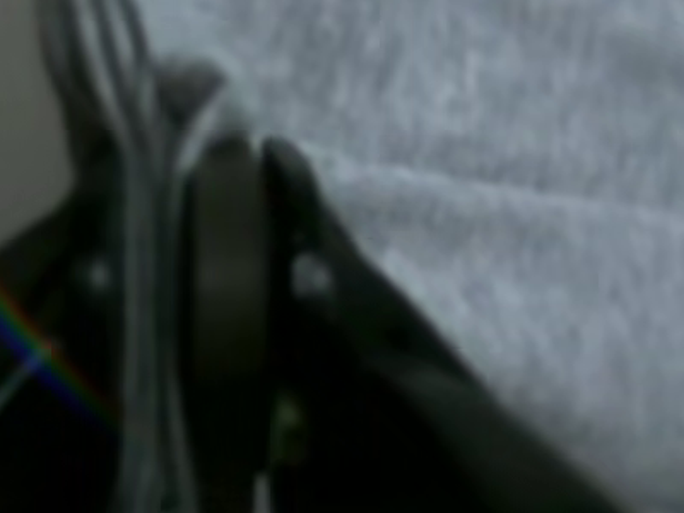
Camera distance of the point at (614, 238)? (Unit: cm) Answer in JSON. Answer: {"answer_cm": 15.8}
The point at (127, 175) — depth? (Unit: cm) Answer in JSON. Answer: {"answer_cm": 10.2}
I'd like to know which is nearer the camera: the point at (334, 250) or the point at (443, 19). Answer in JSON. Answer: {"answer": "point at (334, 250)"}
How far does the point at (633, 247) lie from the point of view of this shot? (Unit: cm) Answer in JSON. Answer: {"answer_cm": 16.0}
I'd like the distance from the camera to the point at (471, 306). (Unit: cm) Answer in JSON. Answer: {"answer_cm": 14.3}
